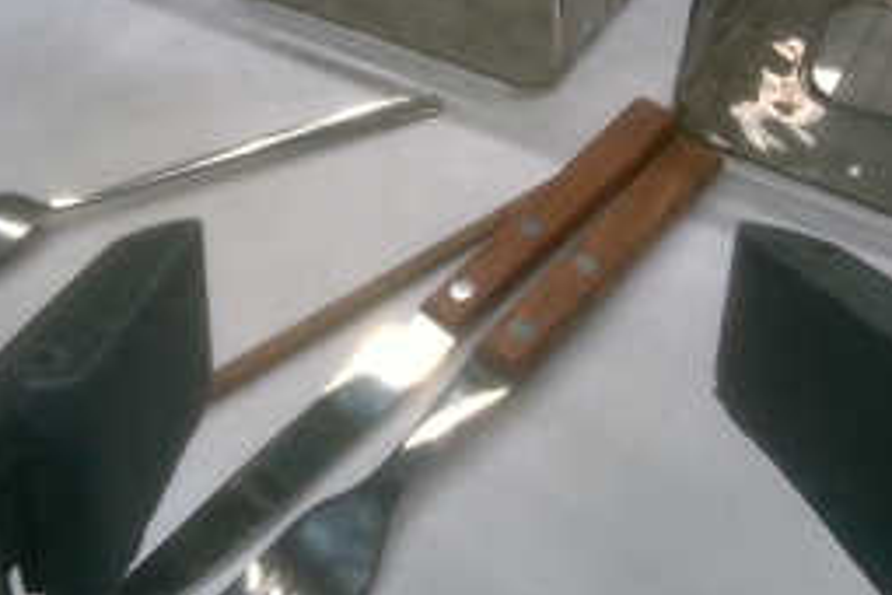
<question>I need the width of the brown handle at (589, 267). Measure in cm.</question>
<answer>1.4 cm</answer>
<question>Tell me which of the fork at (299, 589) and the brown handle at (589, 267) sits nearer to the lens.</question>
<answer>the fork</answer>
